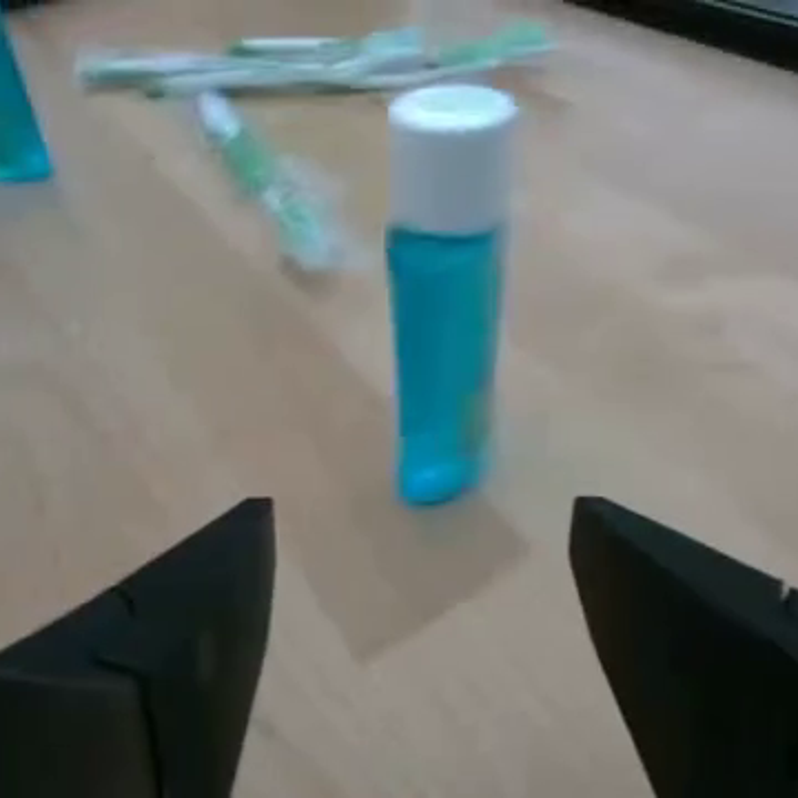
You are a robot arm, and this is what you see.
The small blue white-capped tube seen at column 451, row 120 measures 0.8 inches across.
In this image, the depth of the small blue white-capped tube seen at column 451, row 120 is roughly 4.7 inches.
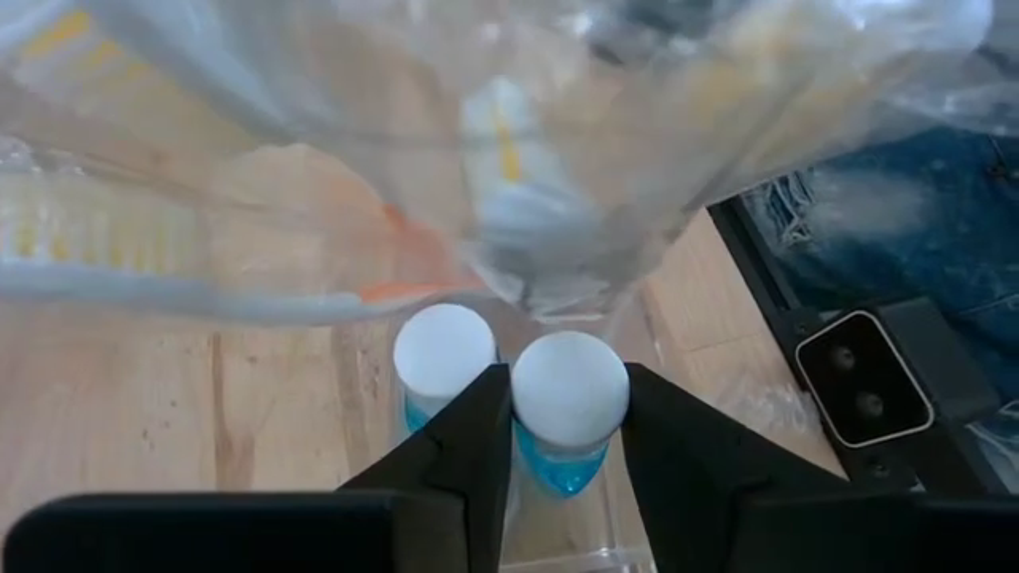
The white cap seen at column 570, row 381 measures 0.9 inches across.
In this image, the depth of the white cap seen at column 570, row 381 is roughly 3.8 inches.
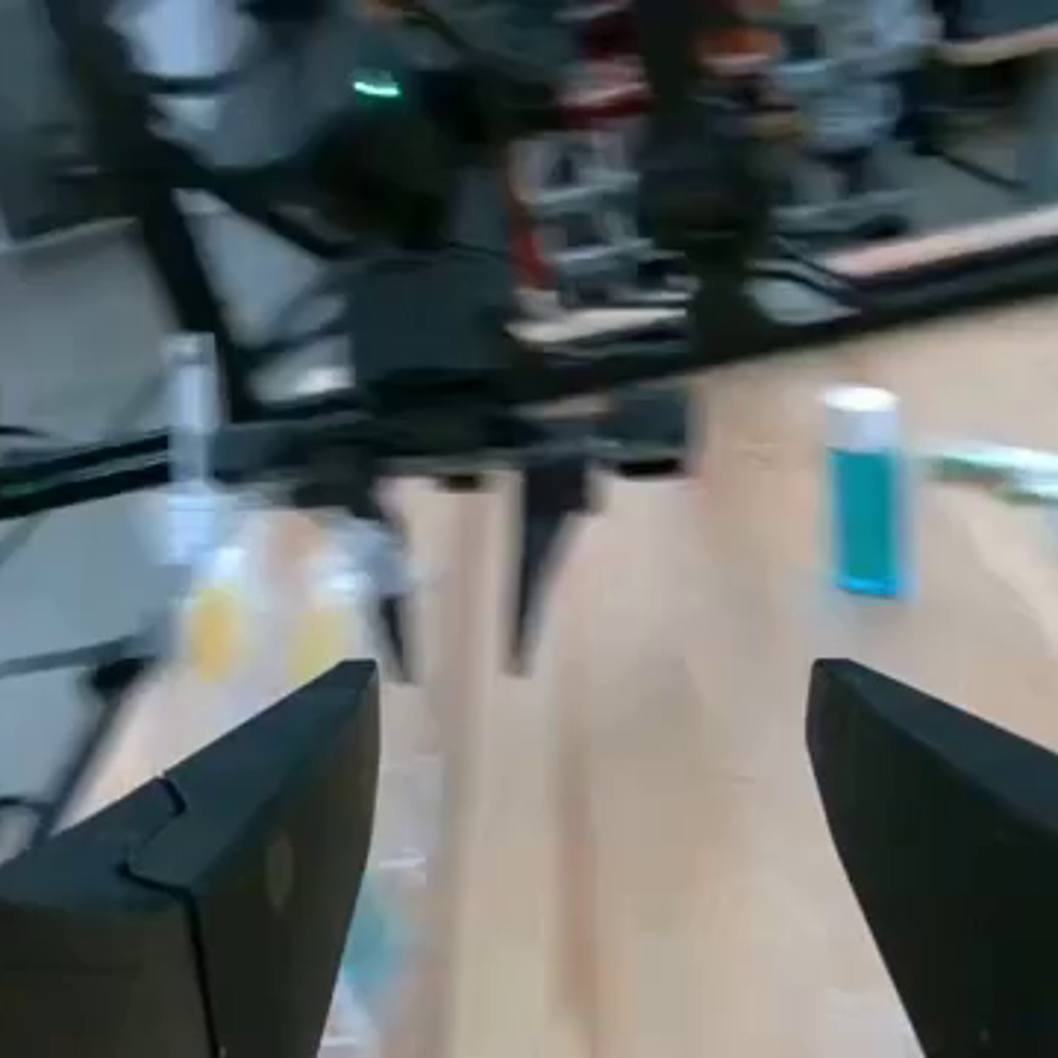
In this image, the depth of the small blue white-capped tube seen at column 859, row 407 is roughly 15.1 inches.
